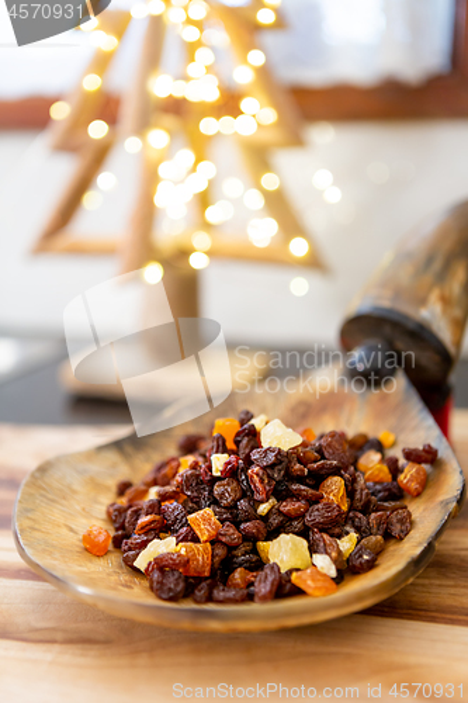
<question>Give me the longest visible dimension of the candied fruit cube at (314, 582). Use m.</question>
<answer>0.015 m.</answer>
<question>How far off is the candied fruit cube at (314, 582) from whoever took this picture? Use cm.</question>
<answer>27.6 cm.</answer>
